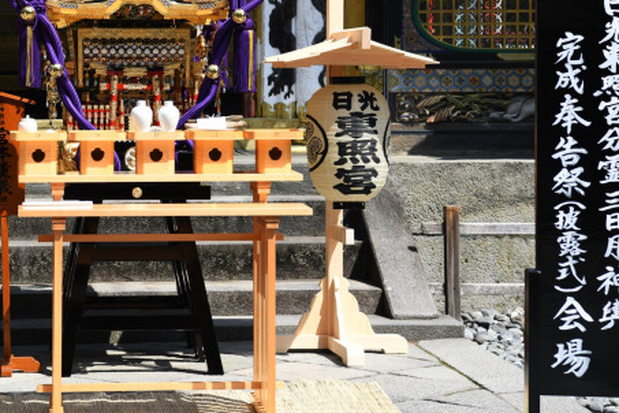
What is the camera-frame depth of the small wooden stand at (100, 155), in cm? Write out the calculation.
Edge pixels: (67, 138), (125, 138)
Physical size across the line of sight ≈ 34.8 cm
Apparent size = 125 − 67 = 58 px
Focal length ≈ 1250 px
Distance from the camera = focal length × physical size ÷ apparent size = 1250 × 34.8 ÷ 58 = 750.0 cm
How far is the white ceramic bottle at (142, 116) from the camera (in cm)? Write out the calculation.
Edge pixels: (141, 99), (141, 132)
Physical size across the line of sight ≈ 20.1 cm
Apparent size = 132 − 99 = 33 px
Distance from the camera = focal length × physical size ÷ apparent size = 1250 × 20.1 ÷ 33 = 761.4 cm
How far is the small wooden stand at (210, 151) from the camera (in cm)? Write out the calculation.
Edge pixels: (186, 132), (235, 132)
Physical size across the line of sight ≈ 29.7 cm
Apparent size = 235 − 186 = 49 px
Distance from the camera = focal length × physical size ÷ apparent size = 1250 × 29.7 ÷ 49 = 757.7 cm
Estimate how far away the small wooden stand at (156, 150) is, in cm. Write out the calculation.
Edge pixels: (128, 137), (185, 137)
Physical size across the line of sight ≈ 34.3 cm
Apparent size = 185 − 128 = 57 px
Distance from the camera = focal length × physical size ÷ apparent size = 1250 × 34.3 ÷ 57 = 752.2 cm
